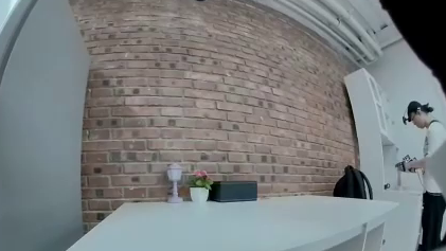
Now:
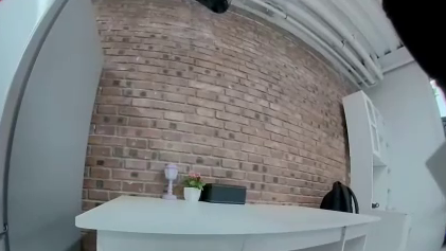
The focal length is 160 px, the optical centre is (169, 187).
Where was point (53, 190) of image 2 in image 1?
[47, 210]
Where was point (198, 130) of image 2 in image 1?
[199, 124]
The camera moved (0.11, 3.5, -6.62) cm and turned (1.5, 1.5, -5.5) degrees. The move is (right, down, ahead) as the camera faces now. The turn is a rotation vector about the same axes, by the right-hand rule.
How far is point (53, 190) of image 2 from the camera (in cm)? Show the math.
Match in image 1: (47, 210)
Lens distortion: too large to triangulate
Depth by eye: about 47.7 cm
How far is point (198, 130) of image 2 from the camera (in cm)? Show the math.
Match in image 1: (199, 124)
Lens distortion: small
Without the rotation = (199, 124) rotated by (-1.5, -1.5, 5.5) degrees = (200, 132)
Shift in x = 200 - 198 = 2 px, too small to triangulate
Depth by eye: about 90.7 cm
